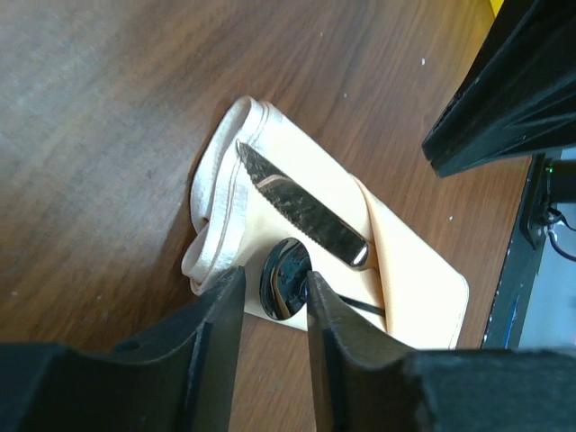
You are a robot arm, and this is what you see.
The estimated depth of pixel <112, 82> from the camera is 13 centimeters.
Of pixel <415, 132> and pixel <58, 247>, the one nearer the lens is pixel <58, 247>.
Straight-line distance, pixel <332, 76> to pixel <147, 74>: 11 centimeters.
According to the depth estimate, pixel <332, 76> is 21 centimeters from the camera.
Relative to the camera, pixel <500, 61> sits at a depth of 14 centimeters.
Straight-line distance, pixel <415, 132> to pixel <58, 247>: 25 centimeters.
